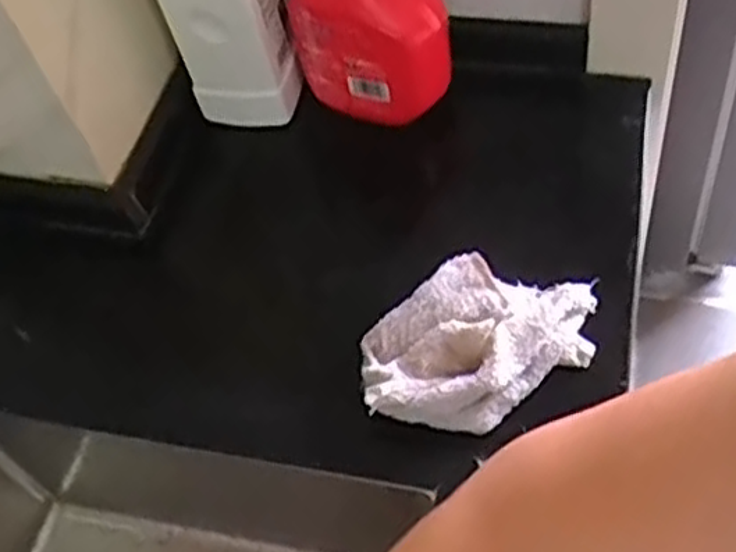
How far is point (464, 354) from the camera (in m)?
0.57
